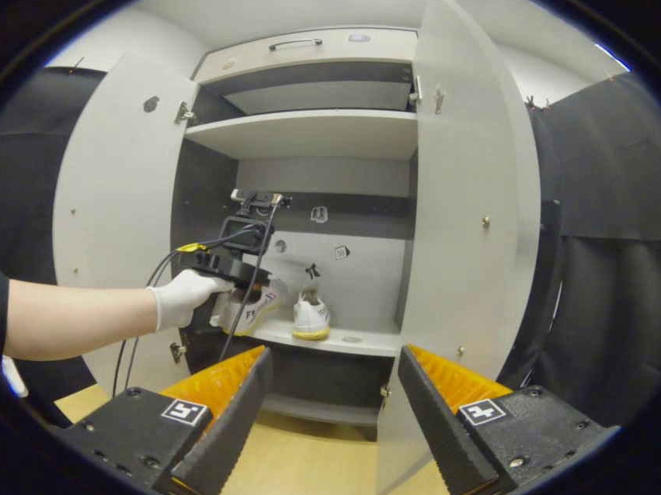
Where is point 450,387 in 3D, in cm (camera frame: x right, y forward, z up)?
(5.7, 9.0, -7.5)

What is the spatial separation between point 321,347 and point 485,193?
14.98 inches

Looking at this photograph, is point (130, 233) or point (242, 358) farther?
point (130, 233)

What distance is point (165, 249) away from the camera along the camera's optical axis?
429 millimetres

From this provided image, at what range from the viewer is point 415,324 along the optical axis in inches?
11.52

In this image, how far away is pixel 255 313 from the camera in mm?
436

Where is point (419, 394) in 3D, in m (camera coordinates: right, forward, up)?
(0.045, 0.098, -0.083)

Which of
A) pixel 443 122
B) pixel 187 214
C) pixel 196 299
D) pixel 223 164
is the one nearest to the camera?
pixel 443 122

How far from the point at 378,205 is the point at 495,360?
561 mm

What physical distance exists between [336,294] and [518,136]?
24.51 inches

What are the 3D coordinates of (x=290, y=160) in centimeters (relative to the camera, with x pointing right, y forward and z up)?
(-11.1, 65.5, 28.0)

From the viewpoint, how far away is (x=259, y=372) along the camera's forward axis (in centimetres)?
11.8

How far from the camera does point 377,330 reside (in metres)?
0.509

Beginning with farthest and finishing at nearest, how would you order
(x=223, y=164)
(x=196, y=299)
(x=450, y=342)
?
(x=223, y=164) > (x=196, y=299) > (x=450, y=342)

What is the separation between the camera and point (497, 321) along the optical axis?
0.109 m

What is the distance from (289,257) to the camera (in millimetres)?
683

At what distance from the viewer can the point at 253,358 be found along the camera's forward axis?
0.130m

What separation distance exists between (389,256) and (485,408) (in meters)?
0.587

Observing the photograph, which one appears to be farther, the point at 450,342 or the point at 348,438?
the point at 348,438

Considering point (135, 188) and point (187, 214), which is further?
point (187, 214)

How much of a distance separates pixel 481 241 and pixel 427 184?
0.601 ft

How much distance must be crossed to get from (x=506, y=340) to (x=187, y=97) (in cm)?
66.4

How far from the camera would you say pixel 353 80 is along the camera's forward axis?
0.438 metres
